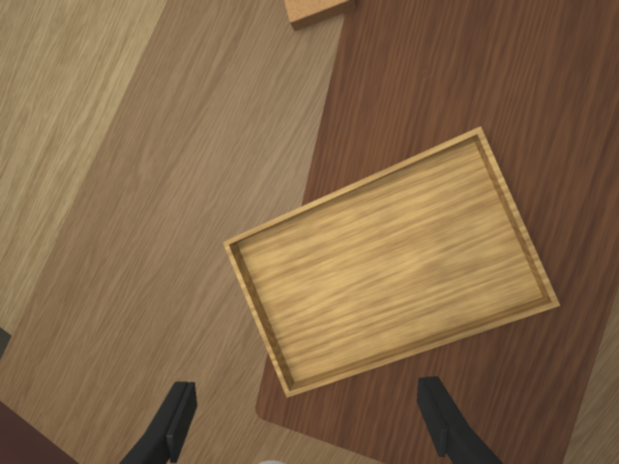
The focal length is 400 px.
Operator: What's the camera depth reading for the tray near (x=391, y=267) (mm)? Roughly is fine. Write numbers in words.
Robot: Four hundred sixty-eight millimetres
Operator: What's the camera depth reading for pixel (x=329, y=10) (mm)? Roughly is fine. Write numbers in words.
Robot: Four hundred fifty-three millimetres
Operator: What's the camera depth reading for pixel (x=239, y=13) (mm)? Roughly is fine. Write numbers in words.
Robot: Four hundred ninety-seven millimetres
Operator: What's the camera depth reading for pixel (x=607, y=10) (mm)? Roughly is fine. Write numbers in words.
Robot: Four hundred eleven millimetres
Operator: What's the camera depth reading for pixel (x=502, y=378) (mm)? Roughly is fine. Write numbers in words.
Robot: Four hundred fifty-one millimetres
Operator: What's the camera depth reading for pixel (x=26, y=169) (mm)? Roughly is fine. Write numbers in words.
Robot: One thousand four hundred seventy millimetres
Operator: What distance separates pixel (x=132, y=101) from the camera (mm)? Roughly is fine. Write numbers in words.
Robot: Five hundred thirty-five millimetres
